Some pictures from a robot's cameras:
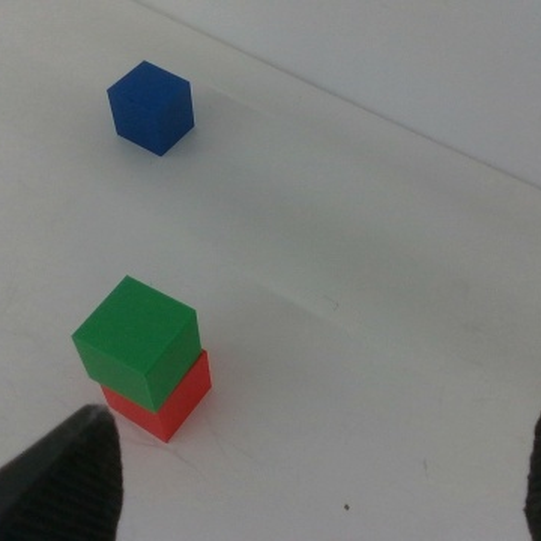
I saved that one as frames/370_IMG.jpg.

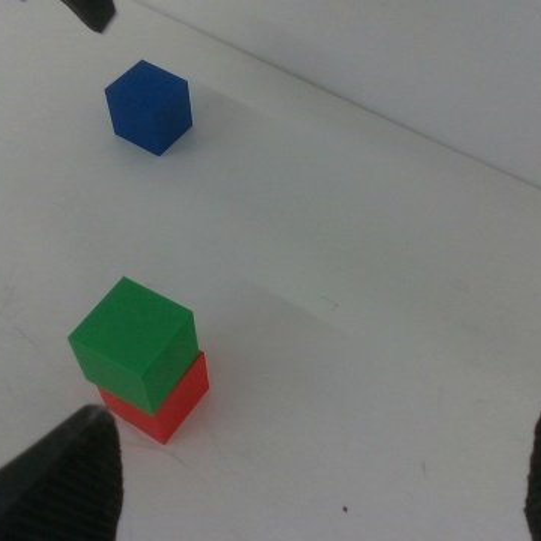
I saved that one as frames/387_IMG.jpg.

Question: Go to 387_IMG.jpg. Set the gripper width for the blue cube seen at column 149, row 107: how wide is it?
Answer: Roughly 78 mm

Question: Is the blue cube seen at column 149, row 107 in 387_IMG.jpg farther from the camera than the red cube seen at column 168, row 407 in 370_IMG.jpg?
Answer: Yes

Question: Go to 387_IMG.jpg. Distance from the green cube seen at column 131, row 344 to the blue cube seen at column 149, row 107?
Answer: Roughly 258 mm

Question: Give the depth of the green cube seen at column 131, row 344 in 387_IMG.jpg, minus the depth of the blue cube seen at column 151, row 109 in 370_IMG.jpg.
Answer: -184 mm

